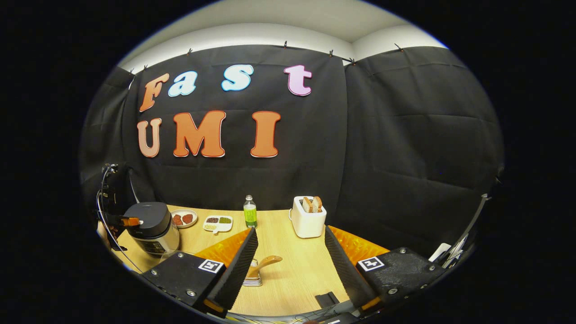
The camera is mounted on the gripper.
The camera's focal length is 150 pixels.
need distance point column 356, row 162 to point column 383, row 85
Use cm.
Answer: 64.0cm
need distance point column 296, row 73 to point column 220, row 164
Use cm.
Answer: 83.7cm
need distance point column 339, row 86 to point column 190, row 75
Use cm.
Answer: 107.6cm
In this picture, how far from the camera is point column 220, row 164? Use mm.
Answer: 816mm
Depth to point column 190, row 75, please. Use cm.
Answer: 60.7cm
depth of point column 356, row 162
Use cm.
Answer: 91.4cm
